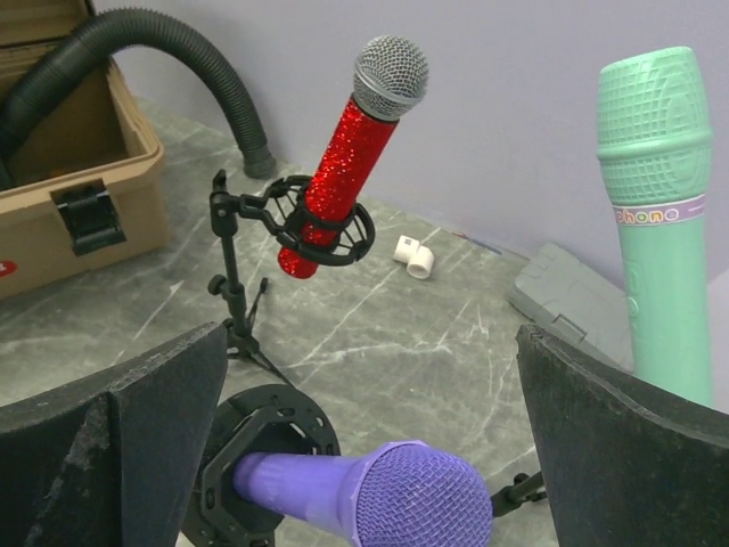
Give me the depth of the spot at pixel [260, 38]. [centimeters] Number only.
67.8
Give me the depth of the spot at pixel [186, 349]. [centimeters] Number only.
12.2
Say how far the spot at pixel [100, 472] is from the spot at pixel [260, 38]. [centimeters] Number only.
69.6
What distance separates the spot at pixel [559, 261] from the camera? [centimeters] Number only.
71.1
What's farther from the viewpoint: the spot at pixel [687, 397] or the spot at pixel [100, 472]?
spot at pixel [687, 397]
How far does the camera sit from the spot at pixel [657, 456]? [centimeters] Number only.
6.8
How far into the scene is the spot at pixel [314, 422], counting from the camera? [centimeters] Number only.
32.5
